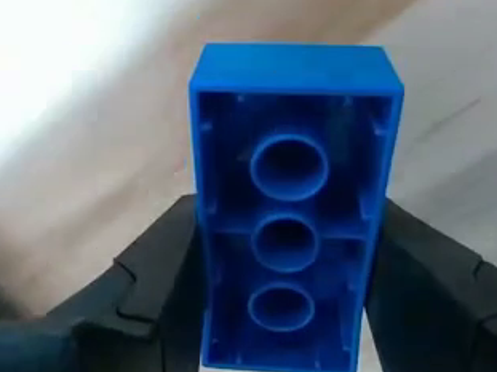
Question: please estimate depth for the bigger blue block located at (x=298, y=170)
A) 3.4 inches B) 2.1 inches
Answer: A)

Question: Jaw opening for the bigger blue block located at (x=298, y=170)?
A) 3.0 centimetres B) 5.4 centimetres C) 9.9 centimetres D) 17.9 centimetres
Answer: A)

